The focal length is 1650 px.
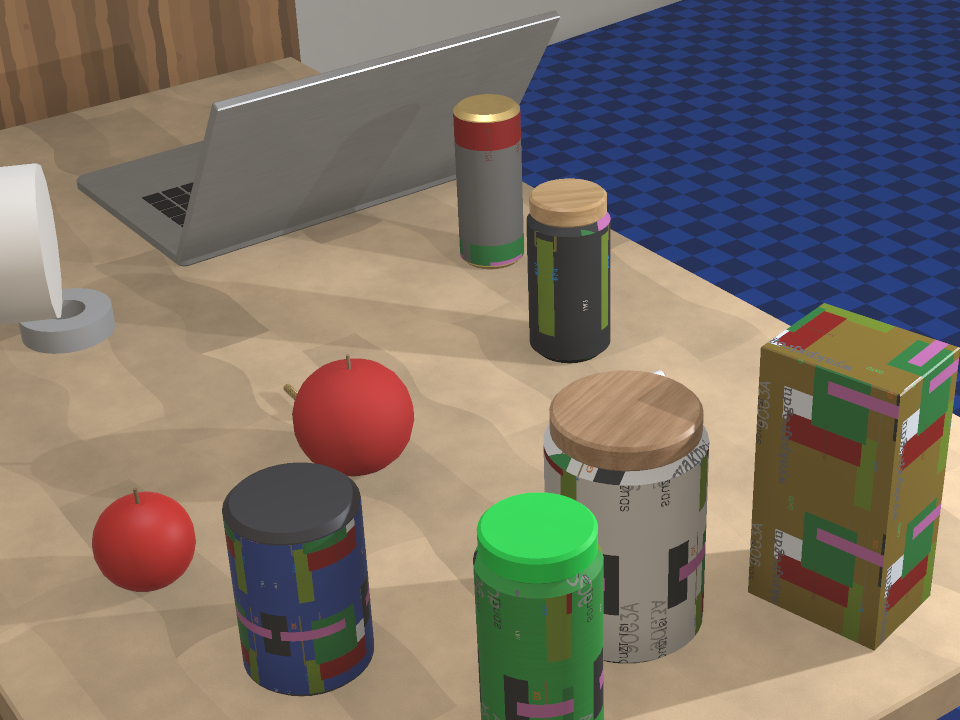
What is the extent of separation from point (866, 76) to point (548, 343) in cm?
316.1

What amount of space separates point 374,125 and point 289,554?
0.575 metres

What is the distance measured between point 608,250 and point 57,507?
419 millimetres

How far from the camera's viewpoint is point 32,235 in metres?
0.966

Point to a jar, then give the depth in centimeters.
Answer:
[539,610], 77.9 centimeters

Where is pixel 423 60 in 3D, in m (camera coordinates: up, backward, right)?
(0.237, -1.304, -0.045)

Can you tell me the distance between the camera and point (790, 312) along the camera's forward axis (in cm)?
308.9

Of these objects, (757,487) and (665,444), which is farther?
(757,487)

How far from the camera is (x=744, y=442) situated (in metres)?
1.109

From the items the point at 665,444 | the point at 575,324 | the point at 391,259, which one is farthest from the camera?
the point at 391,259

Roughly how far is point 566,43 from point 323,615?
371.6cm

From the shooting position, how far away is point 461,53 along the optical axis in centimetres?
132.7

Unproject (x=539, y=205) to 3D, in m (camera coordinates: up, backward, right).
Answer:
(0.108, -1.155, 0.042)

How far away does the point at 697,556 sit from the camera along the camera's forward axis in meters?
0.900

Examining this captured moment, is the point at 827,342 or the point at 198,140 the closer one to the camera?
the point at 827,342

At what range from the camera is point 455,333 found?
49.45 inches

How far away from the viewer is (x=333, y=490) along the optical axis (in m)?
0.883

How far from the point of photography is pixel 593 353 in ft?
3.951
